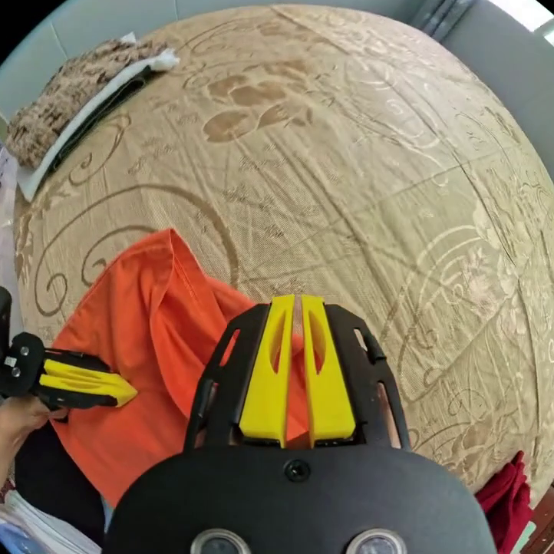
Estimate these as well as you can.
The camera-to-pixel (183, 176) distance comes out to 290 millimeters.
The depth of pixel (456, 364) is 257 millimeters.
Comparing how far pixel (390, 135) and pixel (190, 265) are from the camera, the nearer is pixel (190, 265).
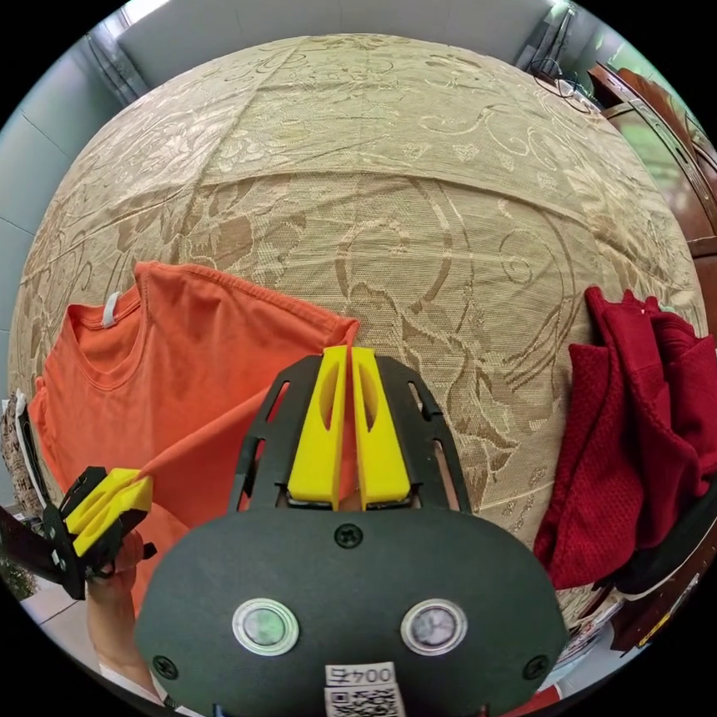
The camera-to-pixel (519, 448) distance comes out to 231 millimeters.
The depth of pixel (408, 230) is 233 millimeters.
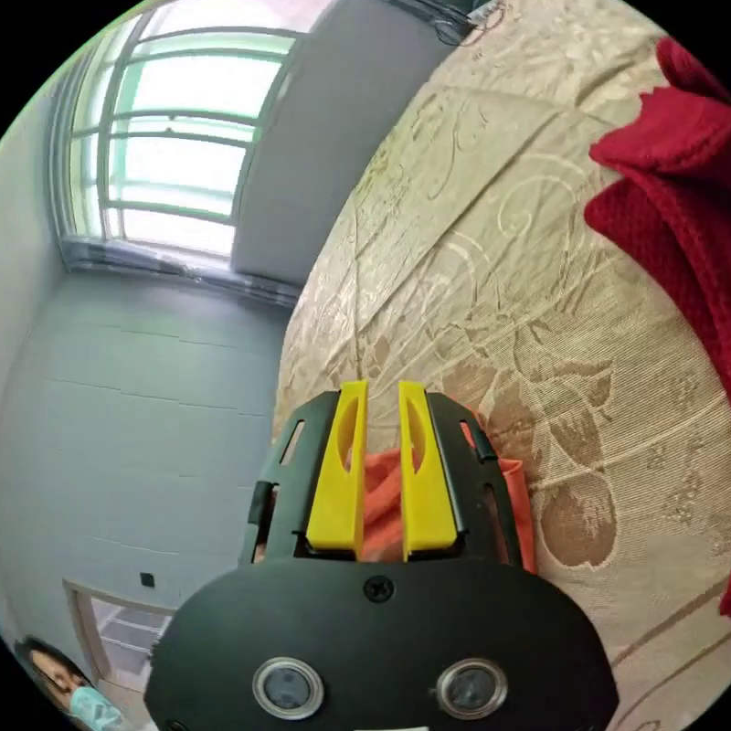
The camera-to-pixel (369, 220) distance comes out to 824 millimeters.
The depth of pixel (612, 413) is 152 millimeters.
